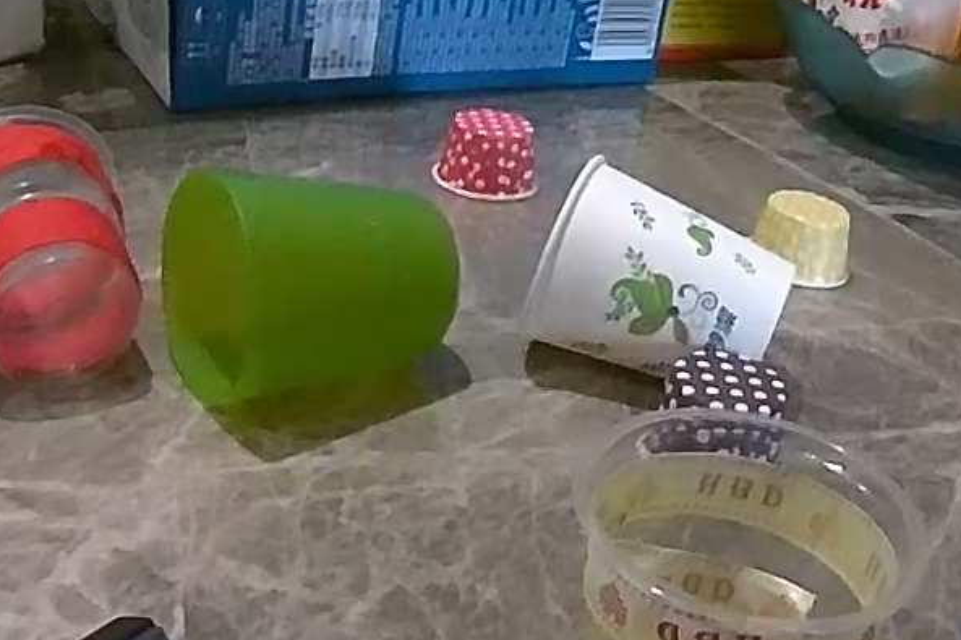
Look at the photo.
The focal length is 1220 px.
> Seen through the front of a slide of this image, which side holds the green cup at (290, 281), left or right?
Left.
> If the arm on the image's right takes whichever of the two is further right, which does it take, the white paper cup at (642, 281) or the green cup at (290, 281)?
The white paper cup.
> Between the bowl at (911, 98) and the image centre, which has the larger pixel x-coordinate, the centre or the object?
The object.
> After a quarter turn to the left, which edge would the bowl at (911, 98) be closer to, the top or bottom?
Top.
